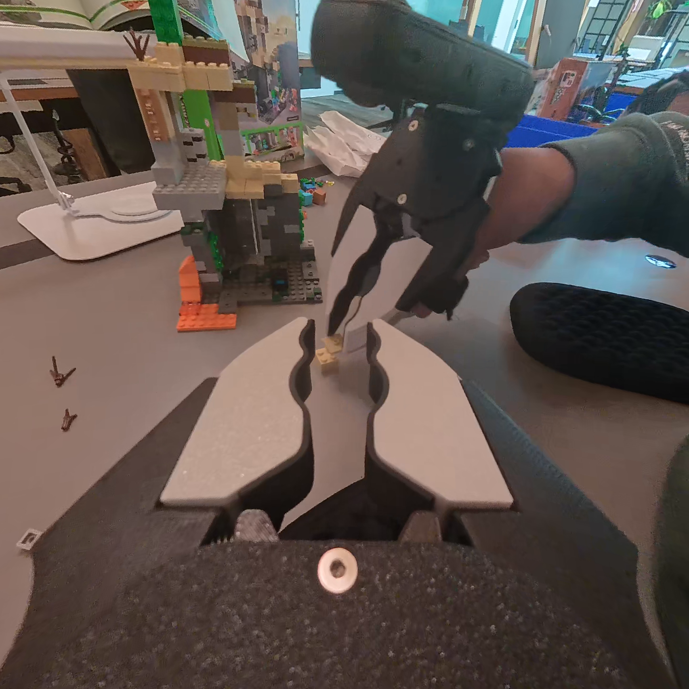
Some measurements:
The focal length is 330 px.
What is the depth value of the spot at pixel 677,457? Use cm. 21.6cm
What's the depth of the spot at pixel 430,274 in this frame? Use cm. 18.3cm
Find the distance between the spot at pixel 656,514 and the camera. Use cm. 19.7cm
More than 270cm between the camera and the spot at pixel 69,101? No
